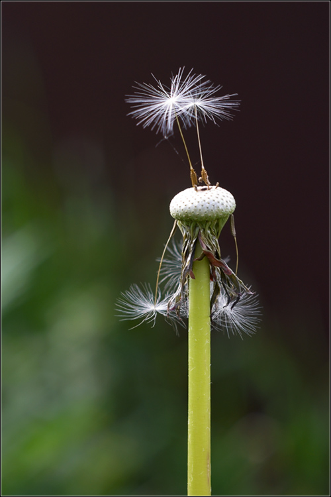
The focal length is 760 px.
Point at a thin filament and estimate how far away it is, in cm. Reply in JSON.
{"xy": [162, 258], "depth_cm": 14.3}
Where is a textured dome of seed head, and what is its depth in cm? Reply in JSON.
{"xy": [202, 204], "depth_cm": 12.3}
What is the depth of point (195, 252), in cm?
12.8
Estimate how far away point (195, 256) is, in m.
0.128
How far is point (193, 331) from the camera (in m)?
0.116
